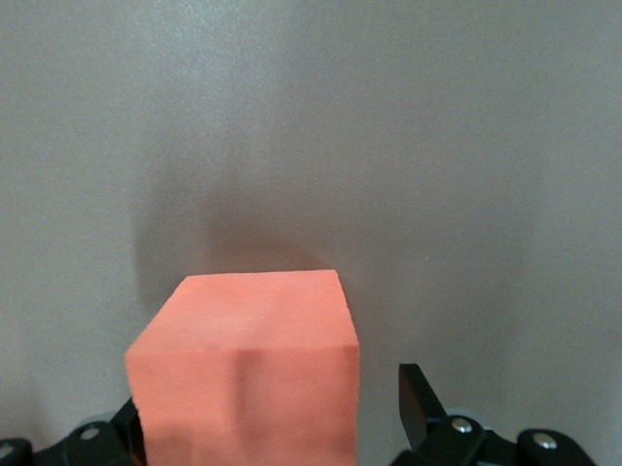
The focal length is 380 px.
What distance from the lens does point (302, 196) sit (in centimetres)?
14.8

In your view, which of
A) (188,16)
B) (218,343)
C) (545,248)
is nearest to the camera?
(218,343)

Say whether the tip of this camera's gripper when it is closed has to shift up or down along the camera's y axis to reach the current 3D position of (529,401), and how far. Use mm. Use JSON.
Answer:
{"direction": "down", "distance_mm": 19}

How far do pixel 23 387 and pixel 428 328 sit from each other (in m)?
0.18

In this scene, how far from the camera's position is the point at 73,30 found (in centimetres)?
13.1

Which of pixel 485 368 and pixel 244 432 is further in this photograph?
pixel 485 368

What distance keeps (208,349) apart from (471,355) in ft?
0.41

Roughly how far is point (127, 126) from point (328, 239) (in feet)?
0.29

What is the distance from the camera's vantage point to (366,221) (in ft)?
0.50

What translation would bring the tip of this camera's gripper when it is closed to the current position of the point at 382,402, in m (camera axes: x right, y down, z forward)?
(0.043, 0.017, 0.008)

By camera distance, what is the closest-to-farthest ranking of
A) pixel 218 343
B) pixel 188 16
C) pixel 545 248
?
pixel 218 343 → pixel 188 16 → pixel 545 248

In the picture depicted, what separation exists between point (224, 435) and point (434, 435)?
0.06 metres

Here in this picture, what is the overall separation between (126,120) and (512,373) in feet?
0.64

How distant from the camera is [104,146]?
140mm

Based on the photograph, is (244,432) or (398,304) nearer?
(244,432)

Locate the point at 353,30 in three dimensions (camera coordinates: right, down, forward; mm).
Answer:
(14, -74, 135)

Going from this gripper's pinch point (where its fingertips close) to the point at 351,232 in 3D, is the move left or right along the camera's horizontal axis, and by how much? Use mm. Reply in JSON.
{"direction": "right", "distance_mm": 26}

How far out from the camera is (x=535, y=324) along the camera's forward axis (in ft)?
0.55

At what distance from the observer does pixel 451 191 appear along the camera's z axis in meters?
0.15

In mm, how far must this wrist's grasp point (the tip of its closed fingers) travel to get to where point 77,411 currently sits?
96

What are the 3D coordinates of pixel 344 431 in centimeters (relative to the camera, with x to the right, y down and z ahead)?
(0.9, 5.4, 10.3)

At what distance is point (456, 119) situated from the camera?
0.14 m

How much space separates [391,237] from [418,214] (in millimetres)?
14

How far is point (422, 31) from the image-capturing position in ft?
0.45

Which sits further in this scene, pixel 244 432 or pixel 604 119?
pixel 604 119

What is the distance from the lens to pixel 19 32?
0.13 m

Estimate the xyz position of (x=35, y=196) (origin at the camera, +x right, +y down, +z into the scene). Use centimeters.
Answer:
(-10.7, -1.5, 14.3)
